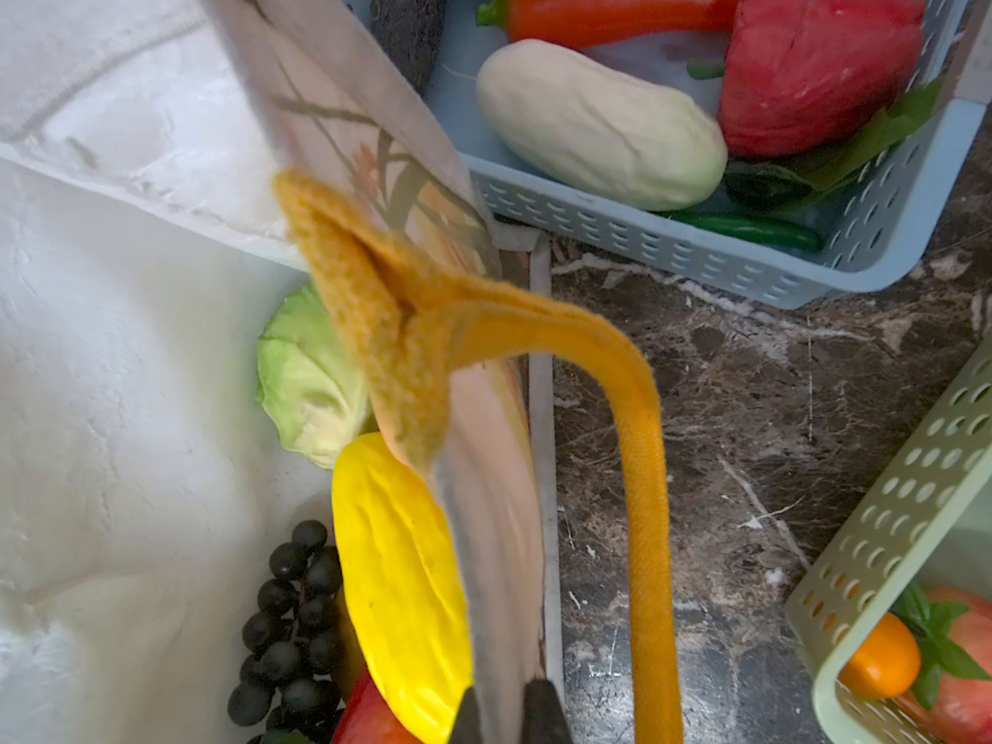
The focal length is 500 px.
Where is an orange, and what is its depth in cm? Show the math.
Pixel: (881, 669)
Endpoints: (861, 697), (911, 634)
Size in pixels = sqrt((911 - 861)^2 + (697 - 634)^2) = 80 px
Real size: about 2.9 cm
Distance from the camera = focal length * real size / size in pixels = 500 * 2.9 / 80 = 18.1 cm
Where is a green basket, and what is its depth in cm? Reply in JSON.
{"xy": [941, 524], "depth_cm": 16.8}
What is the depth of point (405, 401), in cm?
6.3
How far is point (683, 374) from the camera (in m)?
0.269
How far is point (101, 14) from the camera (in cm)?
9.0
